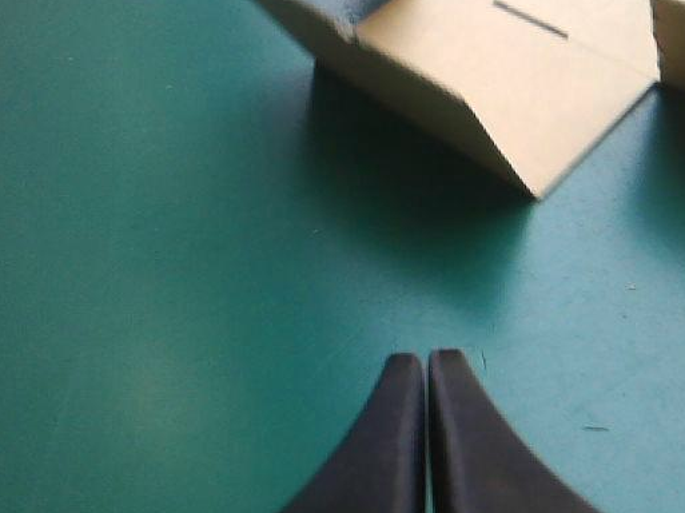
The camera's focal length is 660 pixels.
For a straight-on approach to the box at pixel x=529, y=60, what lateral and vertical repositioning does the gripper need first in cm? -> Right by 6.7 cm, up by 2.6 cm.
Tell me the distance from the viewpoint to the dark slit at pixel x=529, y=16. In cm, please. -> 41.4 cm.
In the end effector frame, what up/down move lines me up with the dark slit at pixel x=529, y=16 in cm? -> Up by 4.8 cm.
